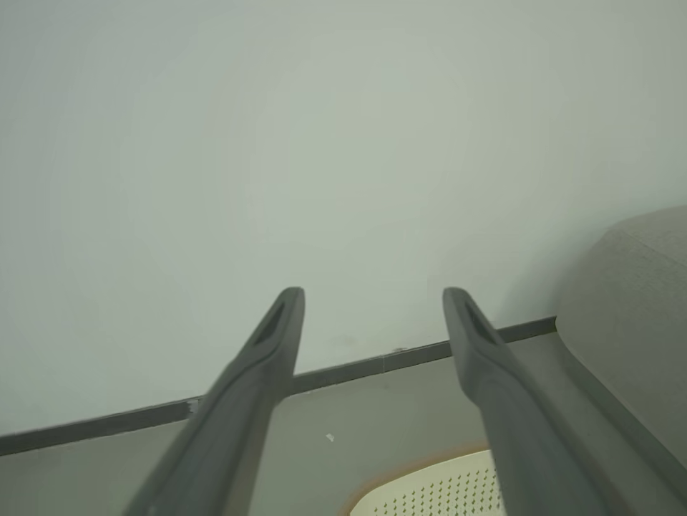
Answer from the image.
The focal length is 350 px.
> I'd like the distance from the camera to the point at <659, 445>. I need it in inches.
It's 16.9 in away.
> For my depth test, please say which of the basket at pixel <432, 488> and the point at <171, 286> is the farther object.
The point at <171, 286> is further.
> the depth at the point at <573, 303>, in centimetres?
54.9 cm from the camera.
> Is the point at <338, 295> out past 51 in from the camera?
no
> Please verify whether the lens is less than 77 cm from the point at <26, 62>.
yes
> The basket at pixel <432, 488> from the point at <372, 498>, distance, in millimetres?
About 81 mm, straight-line.
